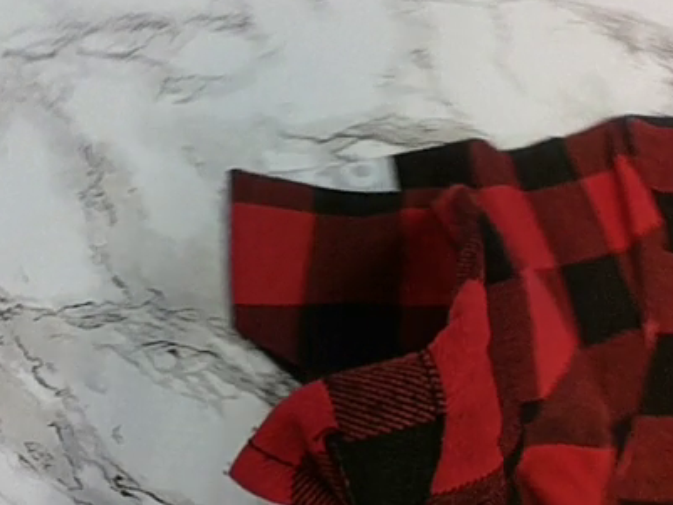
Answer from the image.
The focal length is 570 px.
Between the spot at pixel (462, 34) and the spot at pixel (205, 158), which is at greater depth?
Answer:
spot at pixel (462, 34)
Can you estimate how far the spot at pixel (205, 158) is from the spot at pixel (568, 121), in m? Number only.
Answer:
0.178
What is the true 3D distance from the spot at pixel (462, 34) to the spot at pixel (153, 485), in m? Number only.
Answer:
0.254
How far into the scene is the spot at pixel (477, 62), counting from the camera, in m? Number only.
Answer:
0.268
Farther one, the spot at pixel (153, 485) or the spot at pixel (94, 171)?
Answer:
spot at pixel (94, 171)
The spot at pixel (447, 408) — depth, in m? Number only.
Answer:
0.095
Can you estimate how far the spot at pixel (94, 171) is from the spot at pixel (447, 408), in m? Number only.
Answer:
0.192
